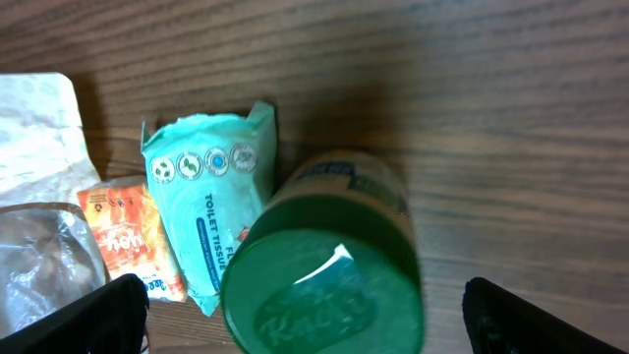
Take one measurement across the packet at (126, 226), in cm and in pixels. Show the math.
Actual size: about 7.4 cm
Opposite edges: (109, 182), (155, 298)
Size in pixels = sqrt((155 - 109)^2 + (298 - 182)^2) = 125 px
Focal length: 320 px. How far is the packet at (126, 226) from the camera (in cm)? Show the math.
Depth = focal length * actual size / size in pixels = 320 * 7.4 / 125 = 18.9 cm
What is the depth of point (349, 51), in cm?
14.8
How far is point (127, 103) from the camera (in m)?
0.182
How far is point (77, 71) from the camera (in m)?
0.182
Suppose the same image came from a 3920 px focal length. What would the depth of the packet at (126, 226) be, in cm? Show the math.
Depth = focal length * actual size / size in pixels = 3920 * 7.4 / 125 = 232.1 cm
